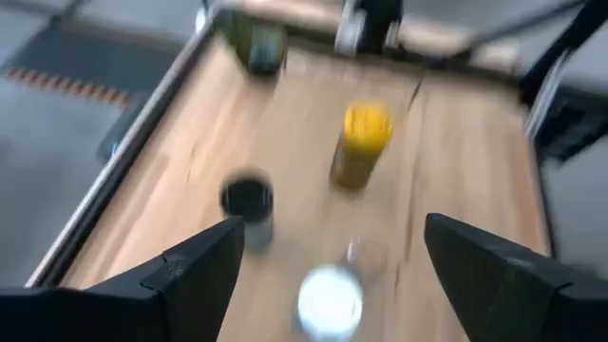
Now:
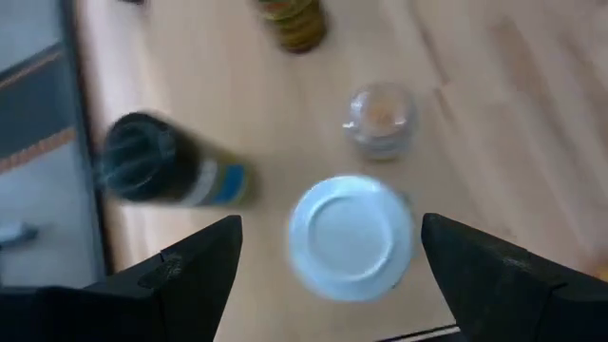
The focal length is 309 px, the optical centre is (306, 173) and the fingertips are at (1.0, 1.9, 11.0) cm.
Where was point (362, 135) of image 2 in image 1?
[350, 257]
